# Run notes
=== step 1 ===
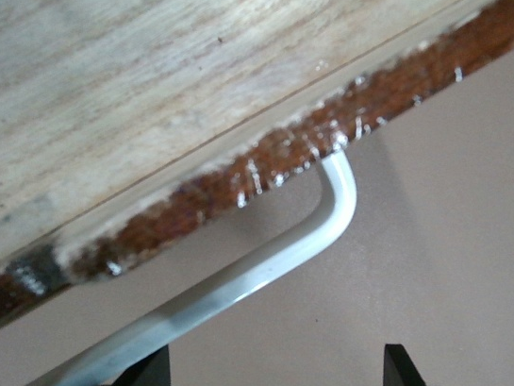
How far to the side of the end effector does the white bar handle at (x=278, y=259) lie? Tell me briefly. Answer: 4 millimeters to the right or so.
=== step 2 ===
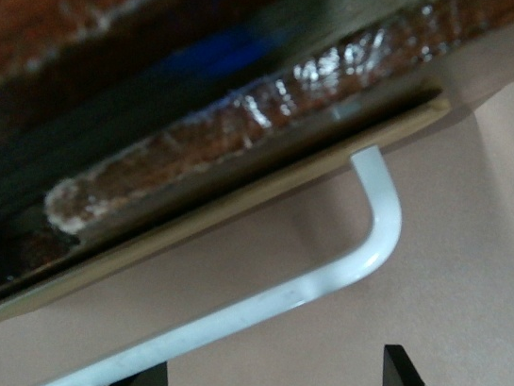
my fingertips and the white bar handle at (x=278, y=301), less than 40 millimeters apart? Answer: no
